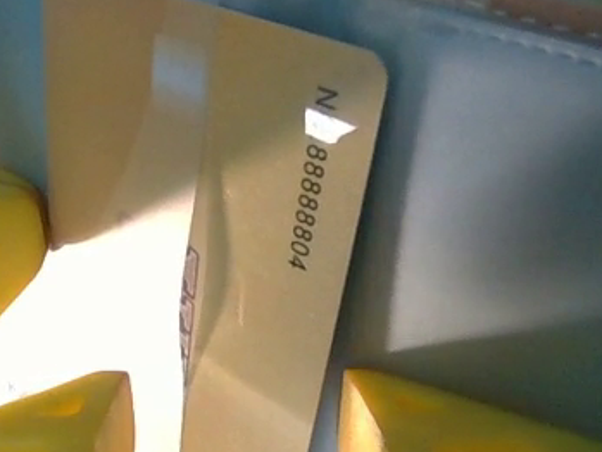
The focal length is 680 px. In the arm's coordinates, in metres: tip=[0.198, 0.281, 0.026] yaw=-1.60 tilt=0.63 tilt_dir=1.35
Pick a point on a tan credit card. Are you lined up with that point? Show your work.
Tan credit card: at (275, 166)
Spot straight below the gripper: (273, 367)
Error right in the image ≈ 0.000 m
Error up in the image ≈ 0.032 m
Image right, in the arm's axes = (cos(yaw), sin(yaw)) = (cos(-1.60), sin(-1.60)) = (-0.029, -1.000)
Image up, in the arm's axes = (-sin(yaw), cos(yaw)) = (1.000, -0.029)
Move = error right · image right + error up · image up = 0.000 · (-0.029, -1.000) + 0.032 · (1.000, -0.029) = (0.032, -0.001) m
Target = tip + move = (0.198, 0.281) + (0.032, -0.001) = (0.230, 0.280) m
Distance to move = √(0.032² + (-0.001)²) = 0.032 m
Lined up (within 0.02 m)? 0.032 ≥ 0.02, so no
